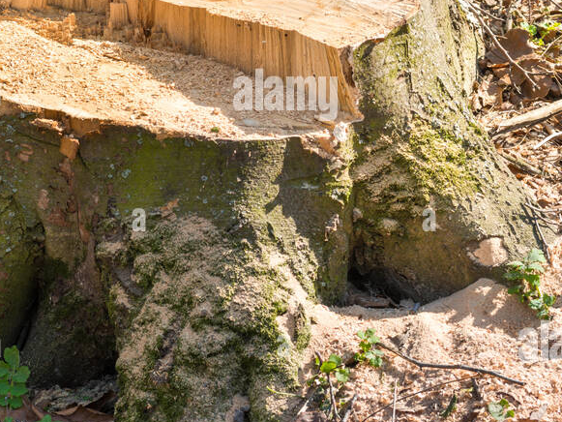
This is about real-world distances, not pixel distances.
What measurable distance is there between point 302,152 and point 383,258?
1.67 ft

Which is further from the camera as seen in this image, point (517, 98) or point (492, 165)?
point (517, 98)

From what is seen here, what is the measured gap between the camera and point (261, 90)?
2.57m

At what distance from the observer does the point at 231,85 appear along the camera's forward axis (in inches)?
102

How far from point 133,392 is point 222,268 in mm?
395

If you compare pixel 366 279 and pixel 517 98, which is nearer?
pixel 366 279

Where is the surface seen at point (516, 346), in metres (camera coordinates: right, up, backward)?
(0.62, -0.35, -2.63)

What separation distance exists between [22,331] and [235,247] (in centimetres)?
71

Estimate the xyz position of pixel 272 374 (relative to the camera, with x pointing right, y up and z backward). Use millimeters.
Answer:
(-21, -408, -2544)

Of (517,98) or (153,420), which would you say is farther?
(517,98)

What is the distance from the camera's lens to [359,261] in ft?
9.37

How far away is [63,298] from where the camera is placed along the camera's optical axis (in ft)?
8.97

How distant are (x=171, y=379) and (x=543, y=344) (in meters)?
0.97

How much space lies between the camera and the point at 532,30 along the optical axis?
3.90 m

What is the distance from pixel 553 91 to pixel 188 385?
1869 millimetres

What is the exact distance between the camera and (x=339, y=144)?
2.54 meters

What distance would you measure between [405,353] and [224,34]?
0.96 metres

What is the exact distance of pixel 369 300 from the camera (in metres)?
2.86

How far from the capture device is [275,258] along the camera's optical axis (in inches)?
101

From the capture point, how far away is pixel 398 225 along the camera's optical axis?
276 cm

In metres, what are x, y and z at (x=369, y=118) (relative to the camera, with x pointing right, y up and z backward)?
(0.23, 0.24, -2.62)
